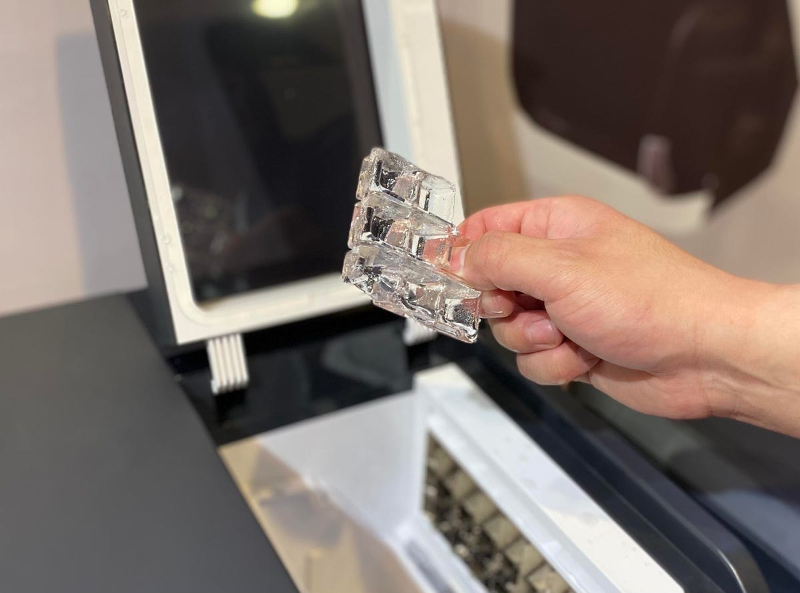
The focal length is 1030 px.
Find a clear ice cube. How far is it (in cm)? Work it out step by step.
Location: (409, 246)
Opposite edges: (372, 152), (445, 334)
Size in the image = √((445 − 372)² + (334 − 152)²) = 196 px
Real size ≈ 9.0 cm
Depth = focal length × real size ÷ size in the image = 1030 × 9.0 ÷ 196 = 47.3 cm
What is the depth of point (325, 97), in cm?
61.2
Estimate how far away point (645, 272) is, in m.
0.456
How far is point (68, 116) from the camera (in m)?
0.604
